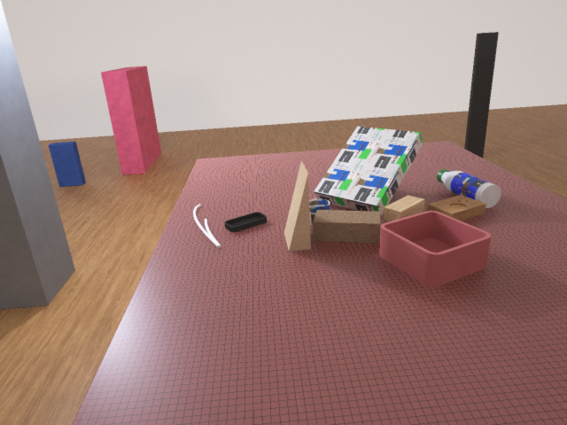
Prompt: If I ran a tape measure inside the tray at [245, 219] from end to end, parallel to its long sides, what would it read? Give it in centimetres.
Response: 8 centimetres

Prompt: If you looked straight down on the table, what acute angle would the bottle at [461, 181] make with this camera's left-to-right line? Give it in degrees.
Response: 73 degrees

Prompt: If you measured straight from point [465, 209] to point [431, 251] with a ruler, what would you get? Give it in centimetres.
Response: 16 centimetres

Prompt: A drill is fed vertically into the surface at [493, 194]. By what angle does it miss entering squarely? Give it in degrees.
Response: 90 degrees

